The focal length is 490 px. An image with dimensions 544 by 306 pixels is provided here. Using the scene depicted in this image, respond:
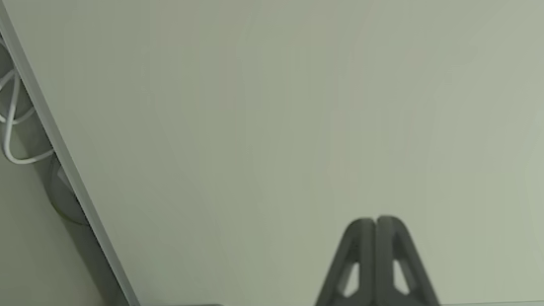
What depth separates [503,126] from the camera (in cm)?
65.6

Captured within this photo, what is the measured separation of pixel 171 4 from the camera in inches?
26.33

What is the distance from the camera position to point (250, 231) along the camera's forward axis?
838mm

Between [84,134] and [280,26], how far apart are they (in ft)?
1.132

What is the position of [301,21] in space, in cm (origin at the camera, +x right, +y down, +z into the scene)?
(4.1, -17.0, 64.5)

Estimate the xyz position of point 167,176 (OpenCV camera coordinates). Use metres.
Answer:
(-0.157, 0.037, 0.807)

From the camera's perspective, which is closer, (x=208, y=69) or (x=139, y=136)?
(x=208, y=69)

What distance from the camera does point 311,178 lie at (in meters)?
0.763

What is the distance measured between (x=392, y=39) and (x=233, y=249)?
1.486ft

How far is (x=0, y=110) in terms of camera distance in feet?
2.642

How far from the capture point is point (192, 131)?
2.486ft

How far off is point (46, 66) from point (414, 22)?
501 mm

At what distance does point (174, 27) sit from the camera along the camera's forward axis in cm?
68.2

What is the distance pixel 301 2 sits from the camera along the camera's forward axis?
0.634 metres

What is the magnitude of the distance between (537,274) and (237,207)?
1.780 ft

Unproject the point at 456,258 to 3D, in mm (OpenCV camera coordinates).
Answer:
(320, 183, 791)

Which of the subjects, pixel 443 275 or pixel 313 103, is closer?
pixel 313 103

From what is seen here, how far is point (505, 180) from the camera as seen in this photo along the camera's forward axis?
0.697 m

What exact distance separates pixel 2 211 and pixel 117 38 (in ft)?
1.028

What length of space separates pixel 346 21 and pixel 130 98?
0.324m

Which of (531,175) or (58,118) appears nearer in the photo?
(531,175)
